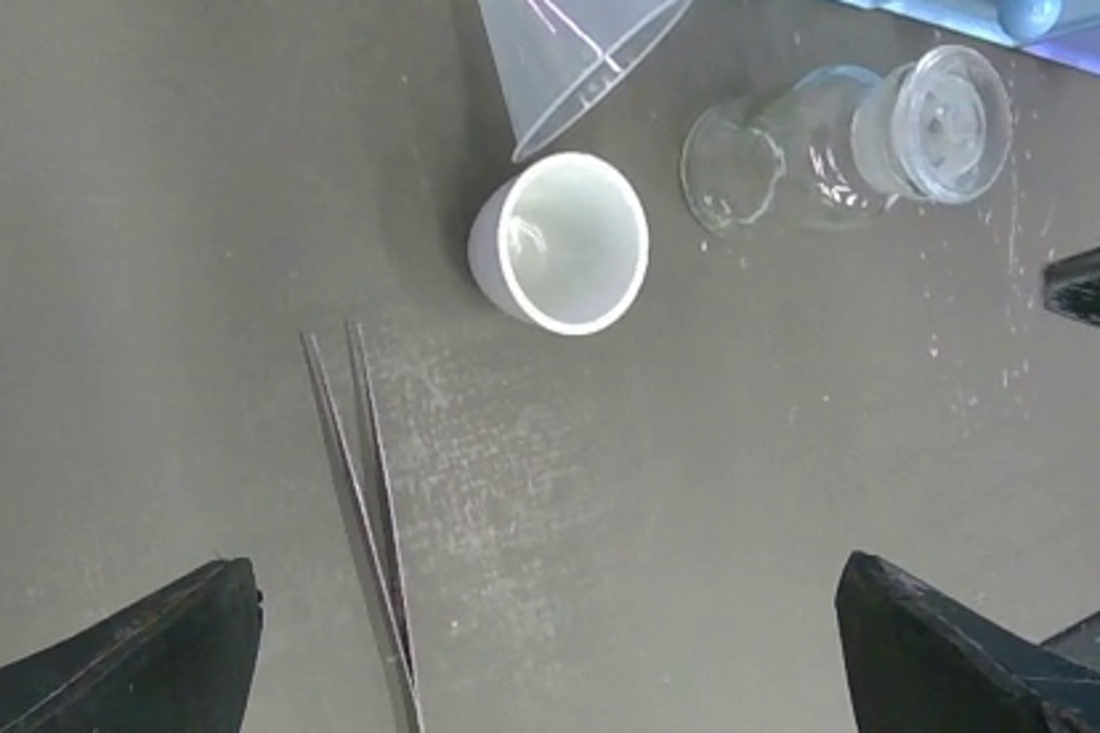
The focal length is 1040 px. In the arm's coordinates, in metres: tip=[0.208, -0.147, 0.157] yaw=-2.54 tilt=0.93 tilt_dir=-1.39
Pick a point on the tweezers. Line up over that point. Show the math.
Tweezers: pixel (378, 529)
Where the gripper would land: (290, 499)
Error right in the picture ~ 0.025 m
Error up in the picture ~ -0.010 m
Picture right, in the arm's axes = (cos(yaw), sin(yaw)) = (cos(-2.54), sin(-2.54)) = (-0.824, -0.566)
Picture up, in the arm's axes = (-sin(yaw), cos(yaw)) = (0.566, -0.824)
Move = error right * picture right + error up * picture up = 0.025 * (-0.824, -0.566) + (-0.010) * (0.566, -0.824) = (-0.026, -0.006) m
Goal = tip + move = (0.208, -0.147) + (-0.026, -0.006) = (0.182, -0.153) m
Distance to move = sqrt((-0.026)**2 + (-0.006)**2) = 0.027 m
Lined up before moving (within 0.02 m)? 0.027 >= 0.02, so no
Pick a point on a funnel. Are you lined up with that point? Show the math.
Funnel: pixel (572, 22)
Where the gripper would land: (290, 499)
Error right in the picture ~ 0.059 m
Error up in the picture ~ 0.120 m
Picture right, in the arm's axes = (cos(yaw), sin(yaw)) = (cos(-2.54), sin(-2.54)) = (-0.824, -0.566)
Picture up, in the arm's axes = (-sin(yaw), cos(yaw)) = (0.566, -0.824)
Move = error right * picture right + error up * picture up = 0.059 * (-0.824, -0.566) + 0.120 * (0.566, -0.824) = (0.019, -0.132) m
Goal = tip + move = (0.208, -0.147) + (0.019, -0.132) = (0.227, -0.279) m
Distance to move = sqrt(0.019**2 + (-0.132)**2) = 0.133 m
Lined up (within 0.02 m)? 0.133 >= 0.02, so no
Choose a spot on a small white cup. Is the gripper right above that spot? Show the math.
Small white cup: pixel (561, 235)
Where the gripper would land: (290, 499)
Error right in the picture ~ 0.072 m
Error up in the picture ~ 0.072 m
Picture right, in the arm's axes = (cos(yaw), sin(yaw)) = (cos(-2.54), sin(-2.54)) = (-0.824, -0.566)
Picture up, in the arm's axes = (-sin(yaw), cos(yaw)) = (0.566, -0.824)
Move = error right * picture right + error up * picture up = 0.072 * (-0.824, -0.566) + 0.072 * (0.566, -0.824) = (-0.019, -0.100) m
Goal = tip + move = (0.208, -0.147) + (-0.019, -0.100) = (0.189, -0.247) m
Distance to move = sqrt((-0.019)**2 + (-0.100)**2) = 0.102 m
Lined up (within 0.02 m)? 0.102 >= 0.02, so no
